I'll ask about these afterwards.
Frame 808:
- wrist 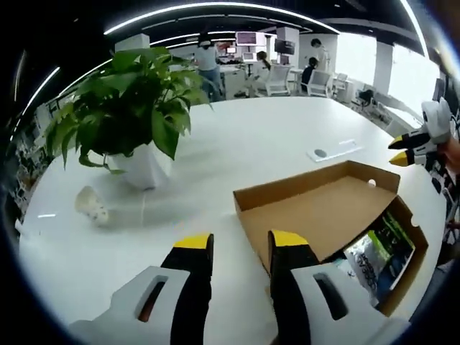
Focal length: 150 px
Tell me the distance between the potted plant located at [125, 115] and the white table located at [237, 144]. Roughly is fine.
My estimate is 13 inches.
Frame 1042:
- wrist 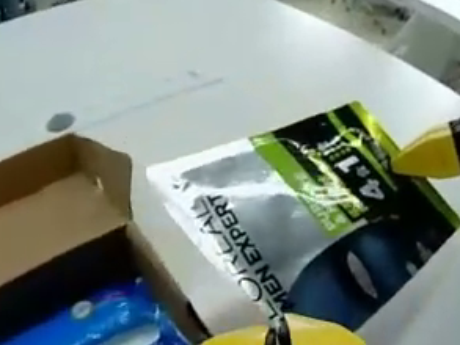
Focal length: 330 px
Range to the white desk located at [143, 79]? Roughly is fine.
The camera is 19 inches from the white desk located at [143, 79].
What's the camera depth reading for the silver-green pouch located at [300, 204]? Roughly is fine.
Roughly 7 inches.
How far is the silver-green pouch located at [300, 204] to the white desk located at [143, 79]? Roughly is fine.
That's roughly 15 inches.
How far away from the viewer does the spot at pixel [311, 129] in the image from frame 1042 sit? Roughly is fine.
The spot at pixel [311, 129] in the image from frame 1042 sits about 8 inches away.
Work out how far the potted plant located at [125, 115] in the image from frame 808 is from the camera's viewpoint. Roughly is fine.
Looks like 7 inches.
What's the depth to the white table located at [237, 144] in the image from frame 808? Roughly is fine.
18 inches, roughly.
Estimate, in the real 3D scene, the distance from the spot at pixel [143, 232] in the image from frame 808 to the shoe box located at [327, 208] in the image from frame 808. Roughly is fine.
Best guess: 14 inches.
